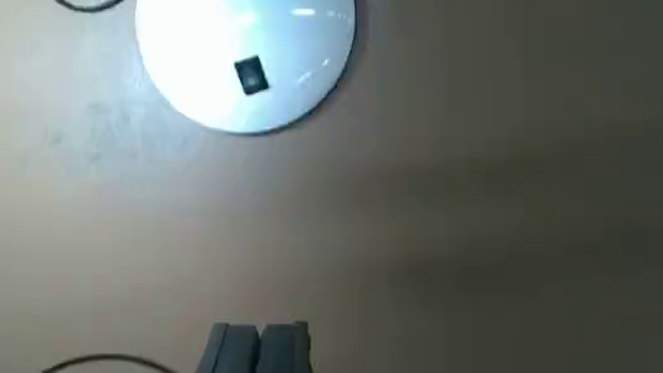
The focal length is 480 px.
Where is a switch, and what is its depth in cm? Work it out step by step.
Location: (252, 76)
Edge pixels: (246, 59), (257, 91)
Span in pixels = sqrt((257 - 246)**2 + (91 - 59)**2) = 34 px
True span ~ 1.9 cm
Distance from the camera = focal length * true span / span in pixels = 480 * 1.9 / 34 = 26.8 cm
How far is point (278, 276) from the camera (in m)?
0.333
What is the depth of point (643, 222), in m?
0.297
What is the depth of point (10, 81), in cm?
33.3
